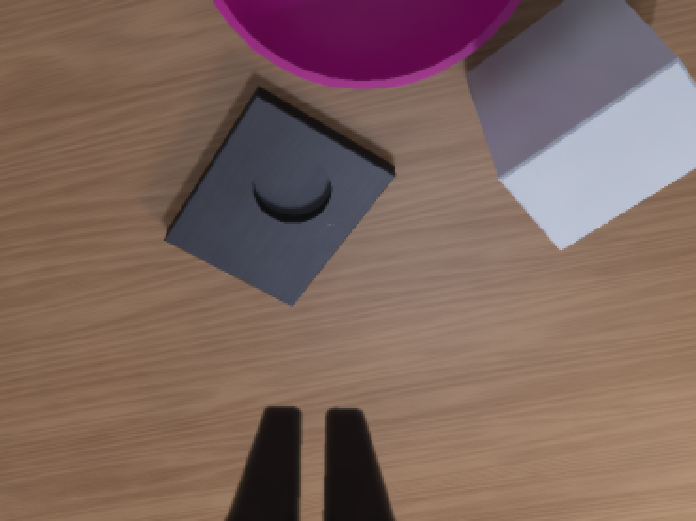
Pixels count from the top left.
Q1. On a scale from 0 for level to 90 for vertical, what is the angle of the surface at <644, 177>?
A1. 0°

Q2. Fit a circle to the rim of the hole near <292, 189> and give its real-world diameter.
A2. 3.1 centimeters

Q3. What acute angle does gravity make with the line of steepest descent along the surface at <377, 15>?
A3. 45°

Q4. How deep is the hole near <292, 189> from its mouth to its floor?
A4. 0.6 centimeters

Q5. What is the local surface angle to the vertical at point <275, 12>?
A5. 33°

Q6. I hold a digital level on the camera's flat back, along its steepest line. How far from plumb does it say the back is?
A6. 55°

